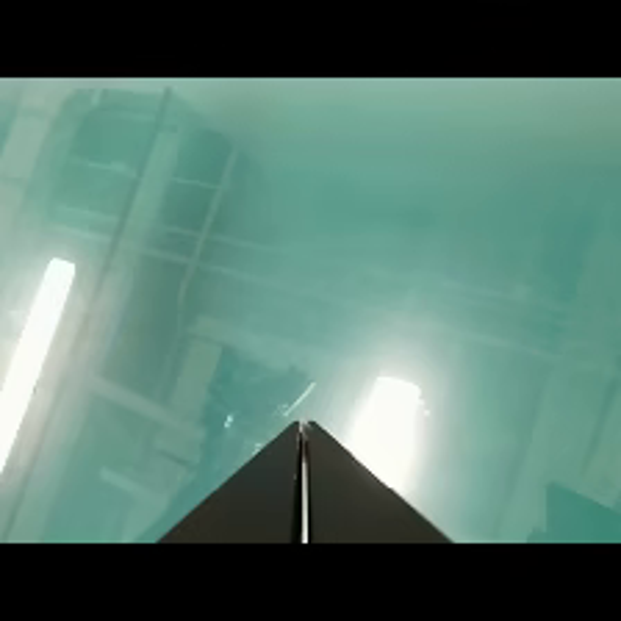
what is distance between the point at (245,505) and the point at (417,519)
Give it in centimetres. 3.1
Give the range difference of the point at (619,350) relative to the point at (275,489). Give it in centimetres. 22.2
The point at (259,494) — depth, in centimetres? 12.2
Let me know the depth of the point at (350,475). Give it in centimetres. 13.3
The point at (347,475) is how far from the camera, in centimetres? 13.3
What's the distance from my viewpoint to the point at (245,505), in centimetres? 11.7
